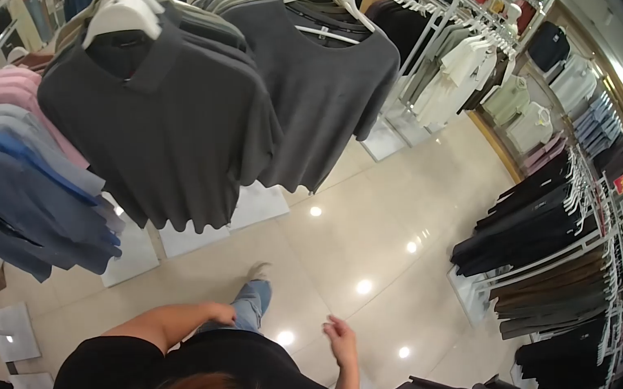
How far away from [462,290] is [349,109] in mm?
1650

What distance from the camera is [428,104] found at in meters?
1.367

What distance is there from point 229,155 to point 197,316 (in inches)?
12.87

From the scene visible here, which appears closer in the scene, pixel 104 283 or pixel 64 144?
pixel 64 144

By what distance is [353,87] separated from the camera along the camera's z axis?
2.086 feet

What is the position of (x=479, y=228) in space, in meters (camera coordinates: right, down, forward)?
(1.496, 0.301, 1.833)

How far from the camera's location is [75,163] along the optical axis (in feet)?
1.173

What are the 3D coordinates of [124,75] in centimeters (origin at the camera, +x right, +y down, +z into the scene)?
(-27.9, -18.3, 26.9)

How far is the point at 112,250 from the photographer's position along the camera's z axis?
67.2cm

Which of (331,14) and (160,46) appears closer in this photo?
(160,46)

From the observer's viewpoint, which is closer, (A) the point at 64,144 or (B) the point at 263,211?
(A) the point at 64,144

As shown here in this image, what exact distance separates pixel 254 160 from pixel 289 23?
1.013 ft

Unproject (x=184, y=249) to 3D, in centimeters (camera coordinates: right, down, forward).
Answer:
(-71.9, 31.9, 127.6)

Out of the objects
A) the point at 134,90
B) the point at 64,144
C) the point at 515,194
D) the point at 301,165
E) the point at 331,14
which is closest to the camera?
the point at 134,90

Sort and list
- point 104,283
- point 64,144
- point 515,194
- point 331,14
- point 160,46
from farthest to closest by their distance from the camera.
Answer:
point 515,194 > point 104,283 > point 331,14 > point 64,144 > point 160,46

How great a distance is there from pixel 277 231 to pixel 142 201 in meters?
0.952

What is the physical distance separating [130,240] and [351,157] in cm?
160.8

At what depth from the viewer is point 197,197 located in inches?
25.01

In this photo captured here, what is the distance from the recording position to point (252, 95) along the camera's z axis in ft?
1.155

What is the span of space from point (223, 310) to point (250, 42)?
0.603 meters

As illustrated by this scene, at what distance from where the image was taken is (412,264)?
1.670 m

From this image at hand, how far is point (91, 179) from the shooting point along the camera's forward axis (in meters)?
0.412

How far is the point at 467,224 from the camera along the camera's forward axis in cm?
197.4
